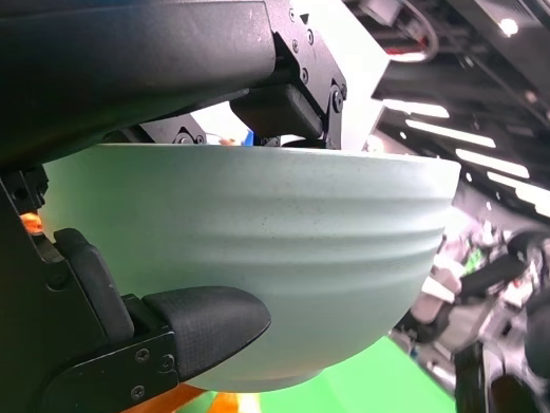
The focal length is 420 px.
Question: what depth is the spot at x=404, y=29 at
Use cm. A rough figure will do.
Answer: about 497cm

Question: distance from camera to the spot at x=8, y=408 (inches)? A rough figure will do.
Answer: about 3in

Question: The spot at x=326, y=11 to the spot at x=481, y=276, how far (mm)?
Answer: about 1640mm

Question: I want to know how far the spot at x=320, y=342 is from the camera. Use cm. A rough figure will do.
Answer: about 13cm

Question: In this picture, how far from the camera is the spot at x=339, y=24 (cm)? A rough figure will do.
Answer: about 228cm

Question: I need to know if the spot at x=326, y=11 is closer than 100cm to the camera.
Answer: no

